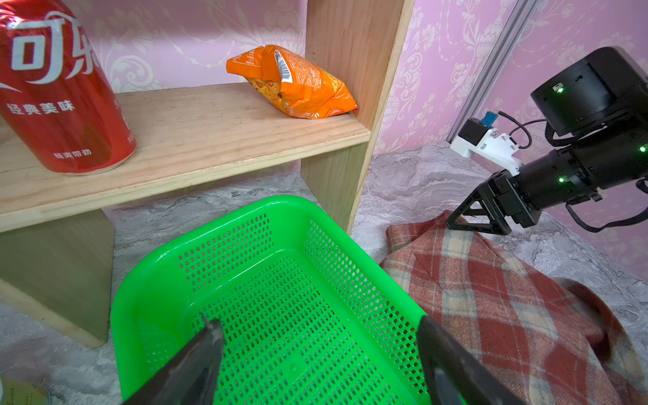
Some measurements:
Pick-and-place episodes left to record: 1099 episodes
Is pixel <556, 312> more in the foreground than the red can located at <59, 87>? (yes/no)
No.
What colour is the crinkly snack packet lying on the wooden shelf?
The snack packet is orange.
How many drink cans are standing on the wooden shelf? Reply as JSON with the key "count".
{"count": 1}
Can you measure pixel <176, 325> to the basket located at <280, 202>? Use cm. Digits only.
21.0
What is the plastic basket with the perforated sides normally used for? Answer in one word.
Storage
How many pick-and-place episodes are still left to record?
1099 episodes left
